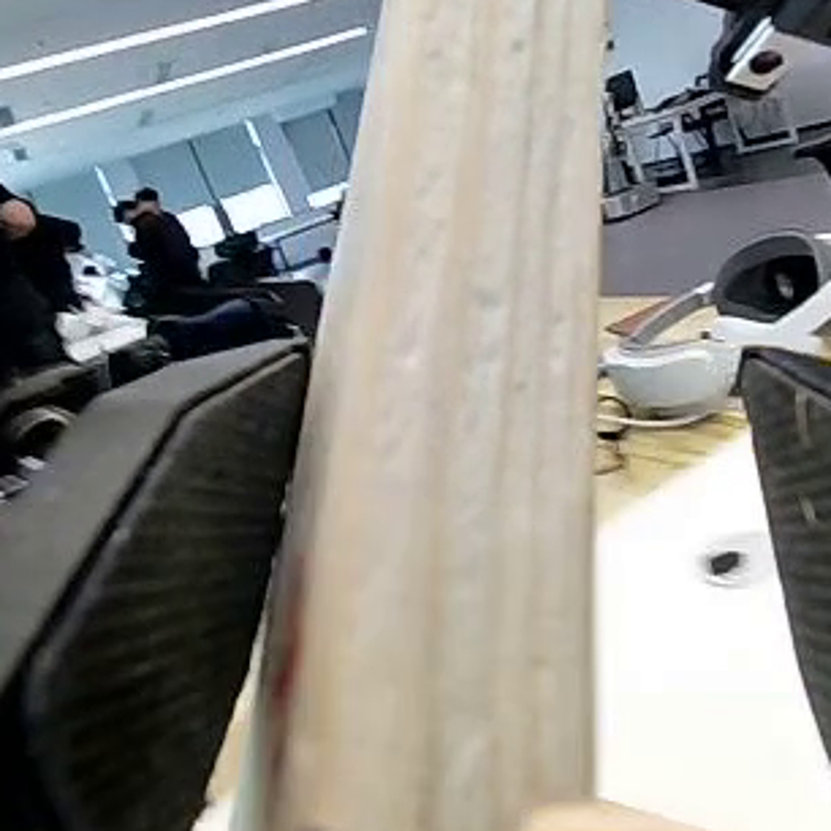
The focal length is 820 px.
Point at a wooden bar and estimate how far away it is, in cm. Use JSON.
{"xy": [433, 663], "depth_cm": 7.3}
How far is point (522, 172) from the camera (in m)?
0.090
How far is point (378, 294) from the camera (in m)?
0.083
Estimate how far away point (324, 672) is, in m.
0.073
